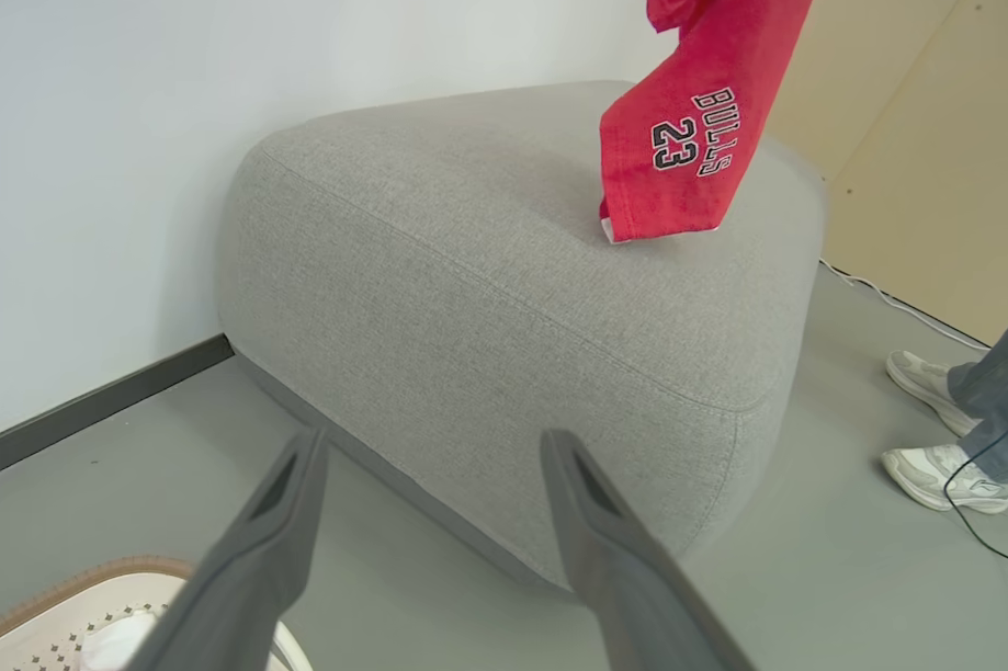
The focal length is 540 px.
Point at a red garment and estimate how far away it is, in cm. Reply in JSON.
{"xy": [682, 125], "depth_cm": 40.3}
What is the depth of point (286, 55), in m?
0.554
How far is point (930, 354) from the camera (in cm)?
138.9
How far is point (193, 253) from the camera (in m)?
0.610
